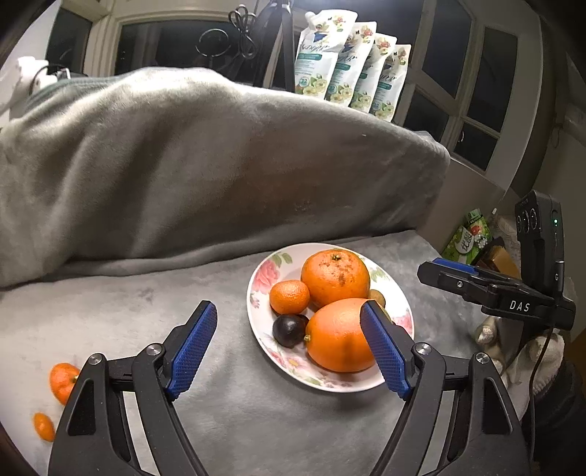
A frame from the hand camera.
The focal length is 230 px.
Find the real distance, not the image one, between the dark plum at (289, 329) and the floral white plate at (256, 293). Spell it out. fifty-two millimetres
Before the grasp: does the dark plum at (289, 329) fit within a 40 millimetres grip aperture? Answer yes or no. yes
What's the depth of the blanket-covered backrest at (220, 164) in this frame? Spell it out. one hundred ninety-seven millimetres
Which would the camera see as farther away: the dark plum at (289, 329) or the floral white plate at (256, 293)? the floral white plate
